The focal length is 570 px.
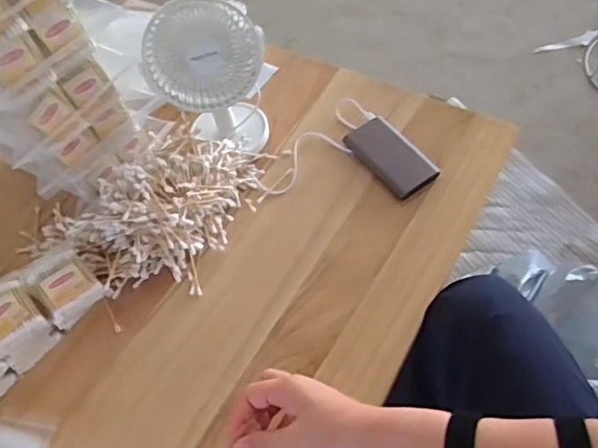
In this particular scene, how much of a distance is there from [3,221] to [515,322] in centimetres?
67.7

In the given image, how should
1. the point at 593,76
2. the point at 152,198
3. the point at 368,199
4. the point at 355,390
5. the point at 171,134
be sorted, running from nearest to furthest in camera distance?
the point at 355,390, the point at 152,198, the point at 368,199, the point at 171,134, the point at 593,76

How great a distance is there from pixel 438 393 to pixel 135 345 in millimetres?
347

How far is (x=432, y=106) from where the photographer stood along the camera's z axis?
0.834 metres

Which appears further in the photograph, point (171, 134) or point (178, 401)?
point (171, 134)

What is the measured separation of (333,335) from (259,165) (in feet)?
0.871

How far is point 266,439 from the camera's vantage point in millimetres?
474

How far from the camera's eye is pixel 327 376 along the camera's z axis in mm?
630

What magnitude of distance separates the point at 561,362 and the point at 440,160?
320 millimetres

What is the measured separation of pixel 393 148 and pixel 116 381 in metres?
0.449

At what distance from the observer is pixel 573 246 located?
1.212 metres

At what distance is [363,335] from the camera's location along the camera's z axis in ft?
2.125

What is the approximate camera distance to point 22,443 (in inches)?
25.12

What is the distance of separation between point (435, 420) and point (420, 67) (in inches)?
49.92

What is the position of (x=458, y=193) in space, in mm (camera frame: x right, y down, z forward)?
(209, -40, 728)

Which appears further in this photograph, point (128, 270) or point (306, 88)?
point (306, 88)

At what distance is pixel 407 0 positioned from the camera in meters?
1.722

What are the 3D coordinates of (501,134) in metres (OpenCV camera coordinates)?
(0.284, -0.126, 0.771)

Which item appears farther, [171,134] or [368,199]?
[171,134]

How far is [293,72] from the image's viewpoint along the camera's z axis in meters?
0.904

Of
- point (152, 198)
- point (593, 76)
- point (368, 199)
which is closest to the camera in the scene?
point (152, 198)

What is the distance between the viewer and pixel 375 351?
633 mm

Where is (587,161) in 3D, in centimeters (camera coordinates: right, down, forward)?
(69.6, -15.1, 131.0)
